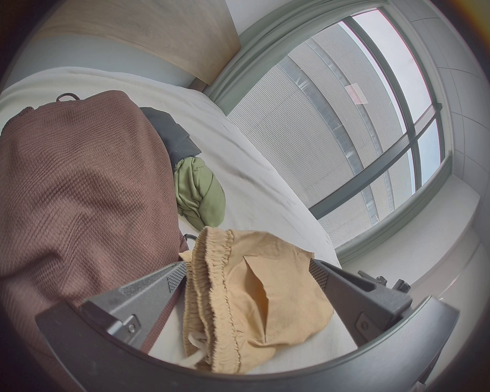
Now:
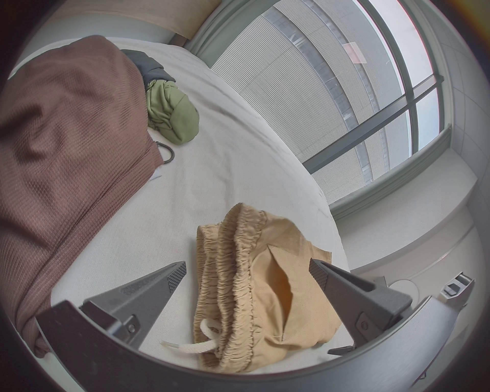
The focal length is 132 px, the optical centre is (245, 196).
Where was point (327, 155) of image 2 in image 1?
[333, 200]
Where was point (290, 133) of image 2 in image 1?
[298, 180]
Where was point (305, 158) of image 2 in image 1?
[312, 203]
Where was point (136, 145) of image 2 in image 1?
[173, 258]
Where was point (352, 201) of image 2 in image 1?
[359, 244]
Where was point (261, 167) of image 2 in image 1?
[277, 234]
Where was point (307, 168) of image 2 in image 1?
[314, 213]
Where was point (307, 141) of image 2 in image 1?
[314, 187]
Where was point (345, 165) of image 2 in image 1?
[351, 209]
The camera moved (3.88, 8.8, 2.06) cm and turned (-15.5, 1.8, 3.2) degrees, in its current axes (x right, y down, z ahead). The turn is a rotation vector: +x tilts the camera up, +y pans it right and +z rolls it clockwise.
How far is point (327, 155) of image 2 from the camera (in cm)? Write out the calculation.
In image 1: (333, 200)
Lens distortion: too large to triangulate
Estimated depth: about 125.0 cm
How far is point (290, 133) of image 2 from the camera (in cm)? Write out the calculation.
In image 1: (298, 180)
Lens distortion: too large to triangulate
Estimated depth: about 118.1 cm
